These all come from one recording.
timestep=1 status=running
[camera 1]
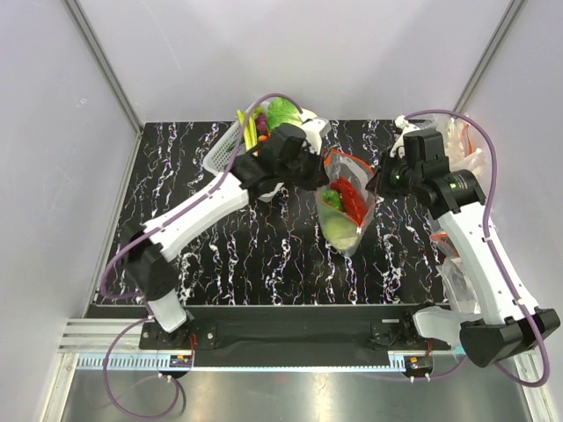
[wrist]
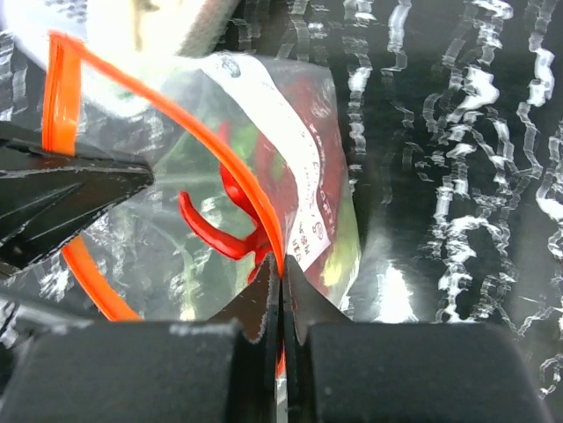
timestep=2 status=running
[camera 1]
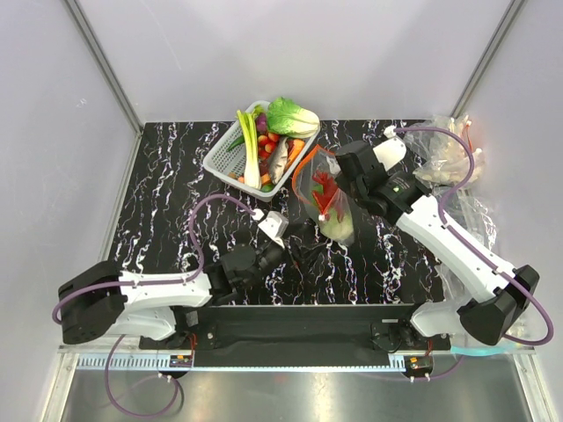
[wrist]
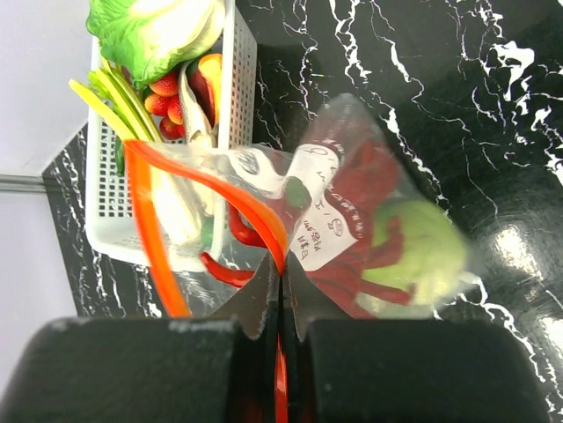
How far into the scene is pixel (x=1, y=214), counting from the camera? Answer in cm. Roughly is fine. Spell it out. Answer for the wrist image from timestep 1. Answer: Fifteen centimetres
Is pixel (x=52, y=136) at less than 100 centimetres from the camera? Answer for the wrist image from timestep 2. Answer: Yes
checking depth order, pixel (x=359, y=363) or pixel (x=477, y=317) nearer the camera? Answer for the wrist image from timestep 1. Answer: Pixel (x=359, y=363)
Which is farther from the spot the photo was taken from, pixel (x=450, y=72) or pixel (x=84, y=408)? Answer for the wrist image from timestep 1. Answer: Pixel (x=450, y=72)
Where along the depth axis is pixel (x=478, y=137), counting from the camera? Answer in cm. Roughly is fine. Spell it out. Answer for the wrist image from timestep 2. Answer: Thirty-four centimetres
